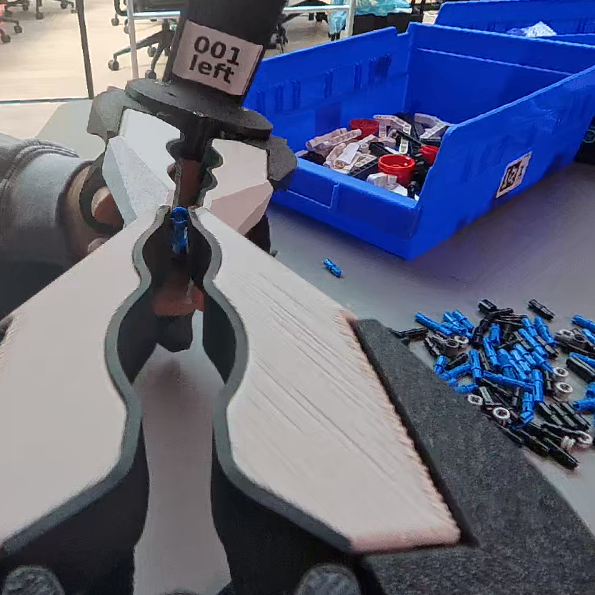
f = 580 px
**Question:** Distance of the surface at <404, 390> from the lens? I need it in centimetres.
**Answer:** approximately 8.9 centimetres

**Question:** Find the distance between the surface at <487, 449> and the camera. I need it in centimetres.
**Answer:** approximately 8.2 centimetres

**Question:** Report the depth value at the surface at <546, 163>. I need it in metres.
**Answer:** approximately 0.543 metres

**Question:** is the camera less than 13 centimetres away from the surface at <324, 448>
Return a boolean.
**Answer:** true

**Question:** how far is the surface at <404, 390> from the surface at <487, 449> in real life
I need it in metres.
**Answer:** approximately 0.013 metres

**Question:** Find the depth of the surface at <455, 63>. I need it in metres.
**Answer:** approximately 0.633 metres

